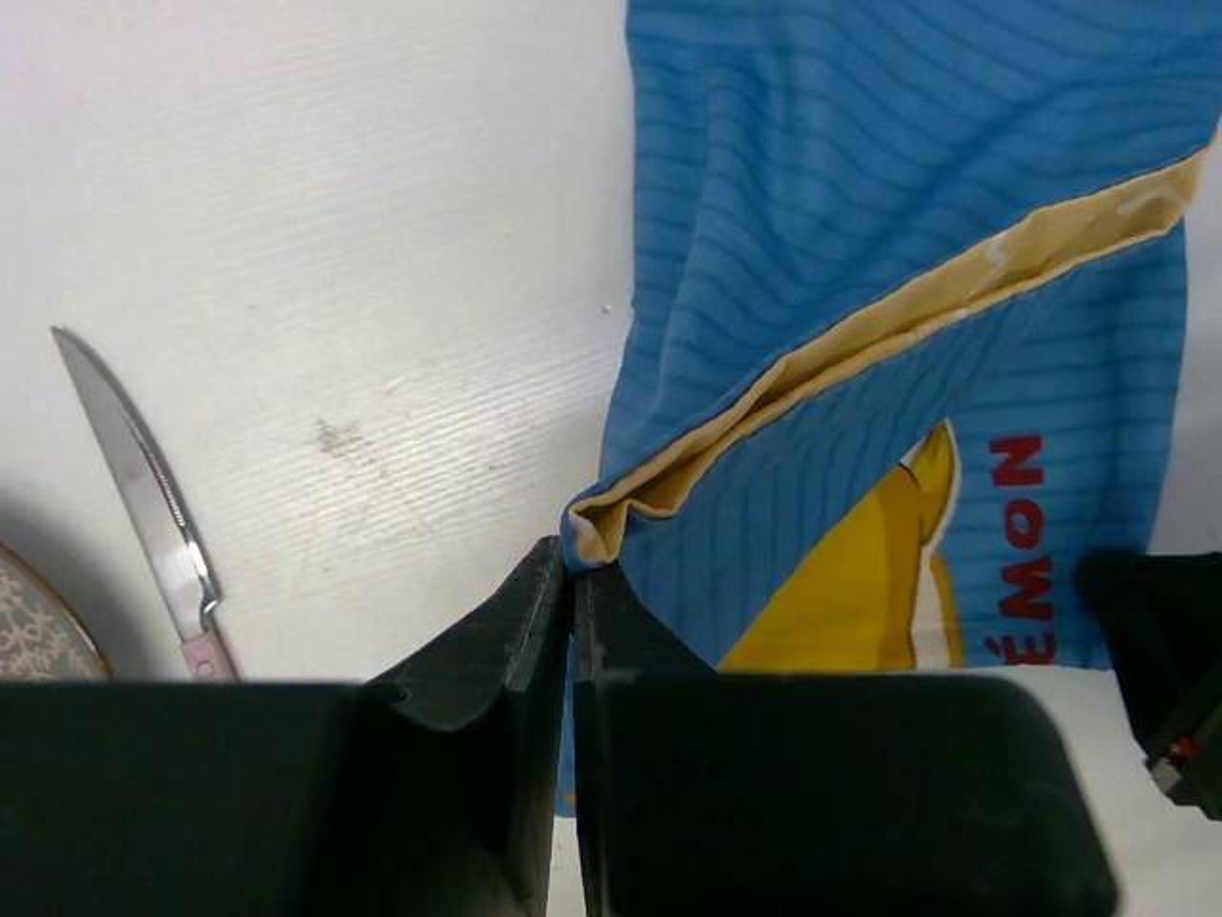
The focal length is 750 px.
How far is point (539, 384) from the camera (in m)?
0.271
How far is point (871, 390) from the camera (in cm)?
22.6
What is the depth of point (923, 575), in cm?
27.9
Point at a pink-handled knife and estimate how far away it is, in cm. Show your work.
Location: (172, 545)
Opposite edges: (128, 511), (176, 491)
Apparent size = √((176 − 128)² + (511 − 491)²) = 52 px
Real size ≈ 1.9 cm
Depth = focal length × real size ÷ apparent size = 750 × 1.9 ÷ 52 = 27.4 cm
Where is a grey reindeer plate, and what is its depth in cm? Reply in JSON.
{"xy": [44, 640], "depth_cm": 25.6}
